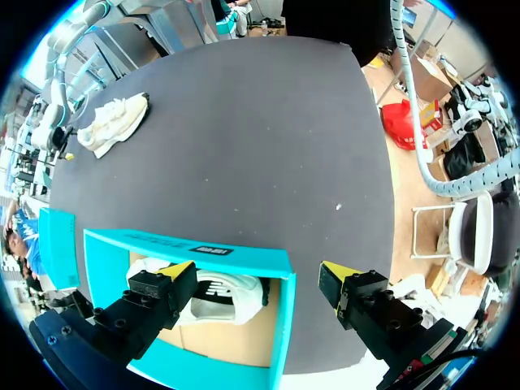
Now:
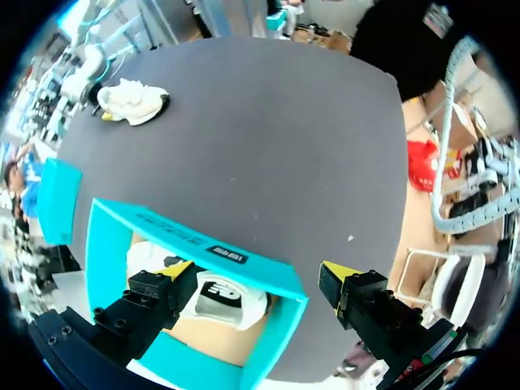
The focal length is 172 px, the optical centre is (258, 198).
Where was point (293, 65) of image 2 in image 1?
[246, 60]
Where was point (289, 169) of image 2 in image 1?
[259, 157]
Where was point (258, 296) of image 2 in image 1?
[251, 286]
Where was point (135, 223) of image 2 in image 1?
[123, 241]
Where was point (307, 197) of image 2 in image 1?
[283, 179]
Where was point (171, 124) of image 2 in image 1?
[143, 145]
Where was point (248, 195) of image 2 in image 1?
[225, 191]
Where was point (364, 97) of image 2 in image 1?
[321, 72]
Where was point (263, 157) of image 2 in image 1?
[232, 152]
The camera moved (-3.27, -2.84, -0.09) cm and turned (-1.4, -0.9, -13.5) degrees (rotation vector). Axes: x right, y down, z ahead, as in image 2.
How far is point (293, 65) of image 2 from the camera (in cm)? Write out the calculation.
In image 1: (246, 60)
Lens distortion: too large to triangulate
Estimated depth ≈ 36.4 cm
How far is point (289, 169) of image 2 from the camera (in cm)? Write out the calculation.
In image 1: (259, 157)
Lens distortion: small
With the camera's turn undone = (259, 157) rotated by (1.4, 0.9, 13.5) degrees = (272, 154)
Parallax in x = 272 − 289 = -17 px
Pixels from centre = 272 − 258 = 14 px
Depth = (focal length × move right − pixels from centre × move ahead) ÷ parallax = (172 × (-3.27) − 14 × (-0.09)) ÷ (-17) = (-562.44 − (-1.26)) ÷ (-17) = -561.18 ÷ (-17) = 33.0 cm
